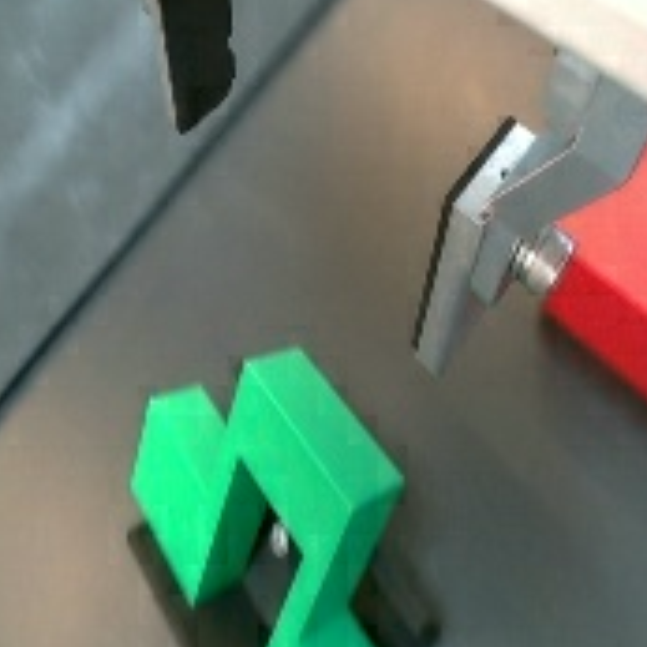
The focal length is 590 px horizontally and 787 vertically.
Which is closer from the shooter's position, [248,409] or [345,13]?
[248,409]

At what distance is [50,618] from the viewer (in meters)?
0.315

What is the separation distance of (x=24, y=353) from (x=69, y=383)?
38 millimetres

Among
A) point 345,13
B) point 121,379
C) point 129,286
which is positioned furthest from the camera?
point 345,13

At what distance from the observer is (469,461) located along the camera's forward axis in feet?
0.925

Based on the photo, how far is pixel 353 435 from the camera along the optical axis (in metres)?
0.220

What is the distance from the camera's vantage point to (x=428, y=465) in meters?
0.286

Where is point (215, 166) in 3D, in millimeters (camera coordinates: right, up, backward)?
(-74, 80, -392)

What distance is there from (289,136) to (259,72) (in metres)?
0.048

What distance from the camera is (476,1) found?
37.4 centimetres

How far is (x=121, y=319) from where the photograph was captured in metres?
0.371

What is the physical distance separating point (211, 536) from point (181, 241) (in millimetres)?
176

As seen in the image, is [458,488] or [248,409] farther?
[458,488]

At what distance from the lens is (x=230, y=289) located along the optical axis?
35.5cm

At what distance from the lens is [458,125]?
347 mm

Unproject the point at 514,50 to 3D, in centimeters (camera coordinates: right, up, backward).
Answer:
(11.2, 12.1, -35.3)

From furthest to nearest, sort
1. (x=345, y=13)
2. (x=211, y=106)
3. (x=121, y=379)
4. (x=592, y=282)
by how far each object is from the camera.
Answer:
(x=345, y=13) > (x=121, y=379) > (x=592, y=282) > (x=211, y=106)

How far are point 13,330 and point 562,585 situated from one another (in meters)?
0.337

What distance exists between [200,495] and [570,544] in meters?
0.161

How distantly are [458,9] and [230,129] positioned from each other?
0.523 ft

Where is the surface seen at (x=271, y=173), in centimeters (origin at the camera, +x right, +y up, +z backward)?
(-3.4, 7.3, -37.6)

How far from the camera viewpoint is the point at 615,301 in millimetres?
241

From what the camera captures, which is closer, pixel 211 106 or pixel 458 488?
pixel 211 106
